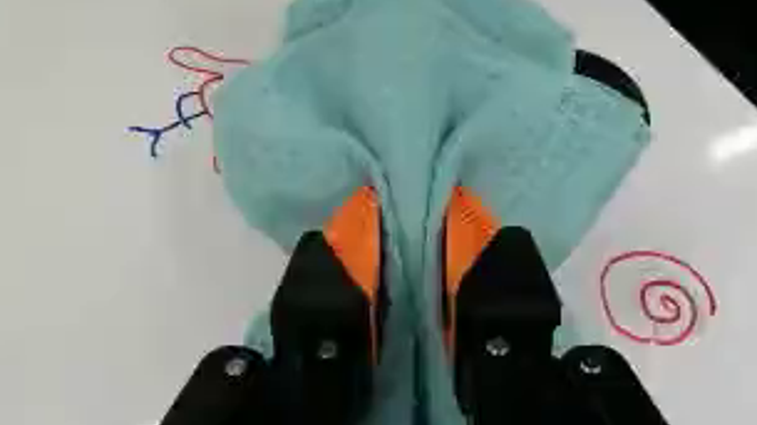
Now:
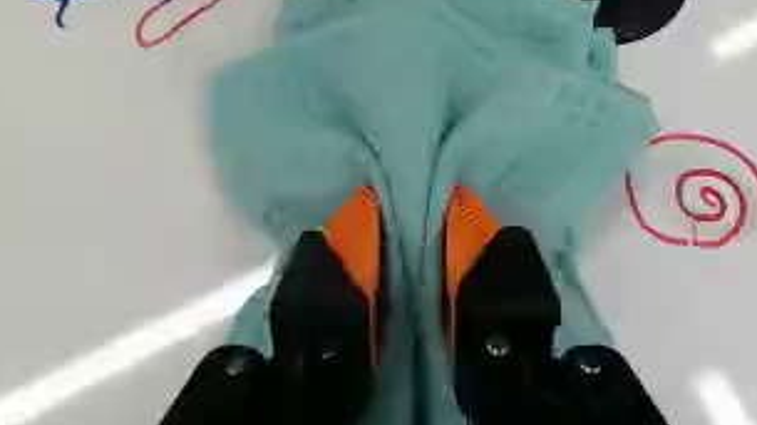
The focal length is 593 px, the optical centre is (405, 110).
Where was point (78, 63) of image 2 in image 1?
[167, 185]
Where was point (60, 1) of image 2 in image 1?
[153, 135]
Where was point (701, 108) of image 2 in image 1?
[659, 229]
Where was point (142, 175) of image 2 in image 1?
[218, 277]
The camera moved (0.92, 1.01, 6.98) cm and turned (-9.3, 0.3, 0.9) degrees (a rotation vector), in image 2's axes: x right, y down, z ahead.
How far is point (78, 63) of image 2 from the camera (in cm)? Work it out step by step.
In image 1: (167, 185)
Lens distortion: small
Corrected for the turn = (167, 185) rotated by (9.3, -0.3, -0.9) degrees = (166, 92)
Disparity in x = 166 - 78 = 88 px
Pixels from centre = 166 - 405 = -239 px
Depth = (focal length · move right - pixels from centre · move ahead) / disparity = (593 · 0.92 - (-239) · 6.98) / 88 = (545.56 - (-1668.22)) / 88 = 2213.78 / 88 = 25.2 cm
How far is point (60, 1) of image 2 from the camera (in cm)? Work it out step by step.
In image 1: (153, 135)
Lens distortion: small
Corrected for the turn = (153, 135) rotated by (9.3, -0.3, -0.9) degrees = (148, 42)
Disparity in x = 148 - 60 = 88 px
Pixels from centre = 148 - 405 = -257 px
Depth = (focal length · move right - pixels from centre · move ahead) / disparity = (593 · 0.92 - (-257) · 6.98) / 88 = (545.56 - (-1793.86)) / 88 = 2339.42 / 88 = 26.6 cm
